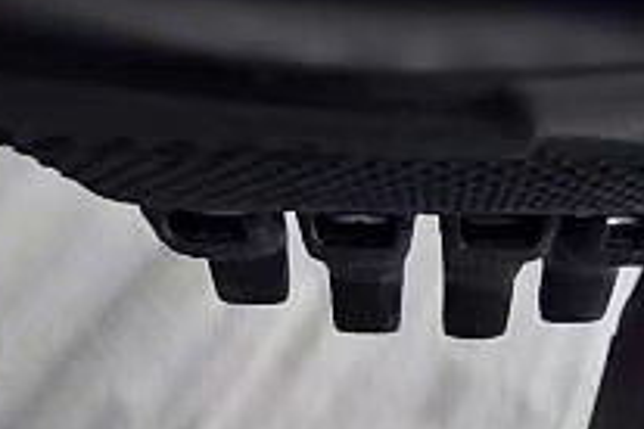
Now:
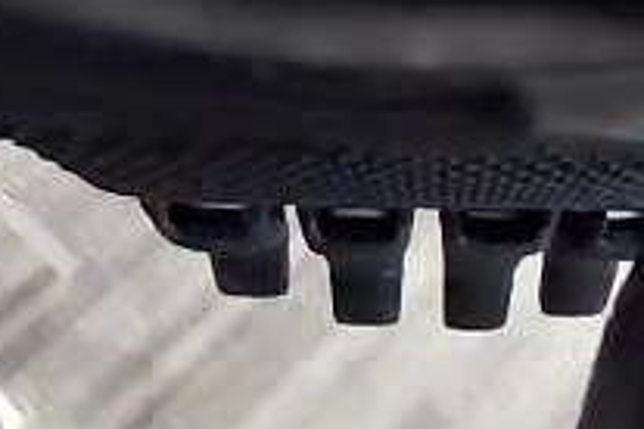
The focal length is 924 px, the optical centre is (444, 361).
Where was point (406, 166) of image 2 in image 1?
on the gripper
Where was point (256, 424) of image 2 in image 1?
out of view
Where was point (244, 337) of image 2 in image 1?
out of view
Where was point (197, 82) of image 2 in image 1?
on the gripper
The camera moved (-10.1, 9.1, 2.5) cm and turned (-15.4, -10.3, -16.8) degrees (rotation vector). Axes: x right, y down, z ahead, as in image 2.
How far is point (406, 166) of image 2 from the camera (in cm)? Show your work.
Match in image 1: it moves with the camera, so can't triangulate
Depth by eye: about 7.9 cm
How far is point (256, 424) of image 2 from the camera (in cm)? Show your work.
Match in image 1: out of view, so can't triangulate
Depth by eye: about 58.4 cm
